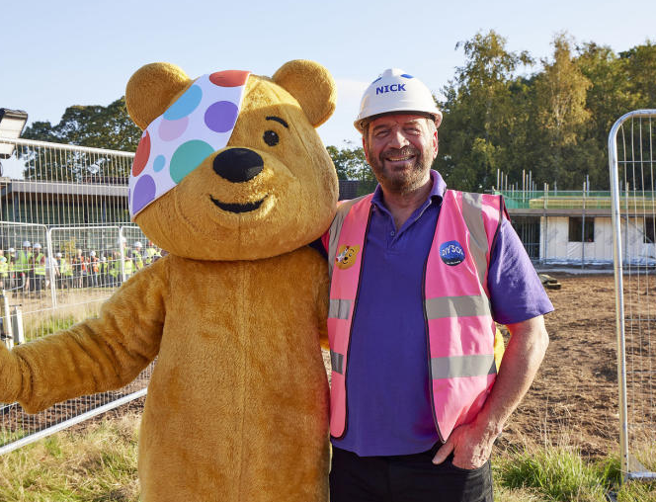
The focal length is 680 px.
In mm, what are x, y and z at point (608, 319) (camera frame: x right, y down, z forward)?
(5484, 1359, 13919)

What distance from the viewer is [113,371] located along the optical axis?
2596 millimetres

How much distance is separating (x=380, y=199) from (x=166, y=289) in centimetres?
89

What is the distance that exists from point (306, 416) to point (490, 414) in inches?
24.7

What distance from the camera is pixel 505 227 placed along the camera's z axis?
8.10 feet

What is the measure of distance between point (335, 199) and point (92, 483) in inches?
130

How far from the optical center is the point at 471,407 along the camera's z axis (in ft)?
7.86

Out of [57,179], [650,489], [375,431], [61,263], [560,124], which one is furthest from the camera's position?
[560,124]

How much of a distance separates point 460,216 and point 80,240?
570 centimetres

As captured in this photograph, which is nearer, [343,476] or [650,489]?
[343,476]

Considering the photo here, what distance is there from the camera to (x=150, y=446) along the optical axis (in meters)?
2.41

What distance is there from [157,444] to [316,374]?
0.63 metres

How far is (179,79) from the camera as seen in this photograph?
270 cm

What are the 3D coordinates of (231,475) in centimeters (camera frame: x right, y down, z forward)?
(-33, 78, 232)

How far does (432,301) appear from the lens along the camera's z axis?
7.72ft

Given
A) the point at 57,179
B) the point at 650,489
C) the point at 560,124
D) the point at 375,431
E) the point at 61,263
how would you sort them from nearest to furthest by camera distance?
the point at 375,431, the point at 650,489, the point at 57,179, the point at 61,263, the point at 560,124

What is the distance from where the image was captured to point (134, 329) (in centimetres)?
260

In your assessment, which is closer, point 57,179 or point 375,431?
point 375,431

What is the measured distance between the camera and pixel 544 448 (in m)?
5.36

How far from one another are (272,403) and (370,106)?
1.14 metres

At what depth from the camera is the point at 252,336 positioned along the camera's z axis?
2419mm

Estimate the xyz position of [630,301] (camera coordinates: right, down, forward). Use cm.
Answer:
(756, 129, 1780)

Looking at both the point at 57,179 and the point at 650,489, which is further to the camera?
the point at 57,179
